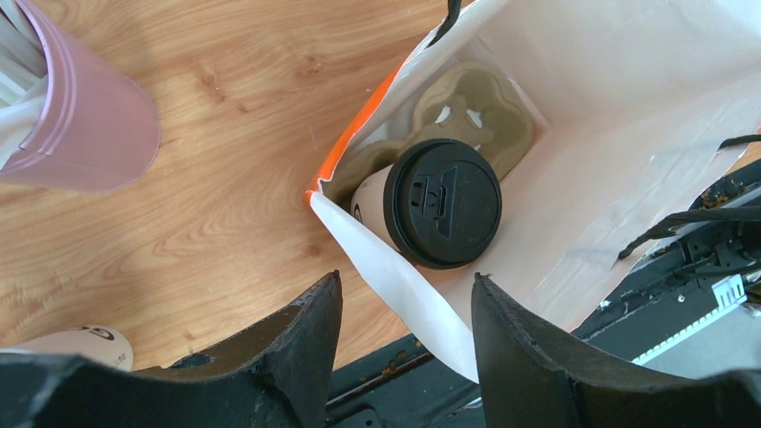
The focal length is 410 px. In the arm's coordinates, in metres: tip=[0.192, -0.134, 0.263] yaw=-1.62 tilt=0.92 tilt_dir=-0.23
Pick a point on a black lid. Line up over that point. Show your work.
Black lid: at (443, 191)
Spot straight below the gripper: (400, 278)
Error right in the picture ≈ 0.056 m
Error up in the picture ≈ 0.047 m
Picture right, in the arm's axes = (cos(yaw), sin(yaw)) = (cos(-1.62), sin(-1.62)) = (-0.049, -0.999)
Picture up, in the arm's axes = (-sin(yaw), cos(yaw)) = (0.999, -0.049)
Move = error right × picture right + error up × picture up = 0.056 × (-0.049, -0.999) + 0.047 × (0.999, -0.049) = (0.044, -0.058) m
Goal = tip + move = (0.192, -0.134) + (0.044, -0.058) = (0.236, -0.192) m
Distance to move = √(0.044² + (-0.058)²) = 0.073 m
Already lined up (within 0.02 m)? 0.073 ≥ 0.02, so no
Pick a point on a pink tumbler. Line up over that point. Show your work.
Pink tumbler: at (89, 147)
Spot straight below the gripper: (400, 278)
Error right in the picture ≈ -0.165 m
Error up in the picture ≈ 0.067 m
Picture right, in the arm's axes = (cos(yaw), sin(yaw)) = (cos(-1.62), sin(-1.62)) = (-0.049, -0.999)
Picture up, in the arm's axes = (-sin(yaw), cos(yaw)) = (0.999, -0.049)
Move = error right × picture right + error up × picture up = -0.165 × (-0.049, -0.999) + 0.067 × (0.999, -0.049) = (0.075, 0.162) m
Goal = tip + move = (0.192, -0.134) + (0.075, 0.162) = (0.267, 0.028) m
Distance to move = √(0.075² + 0.162²) = 0.179 m
Already lined up (within 0.02 m)? 0.179 ≥ 0.02, so no
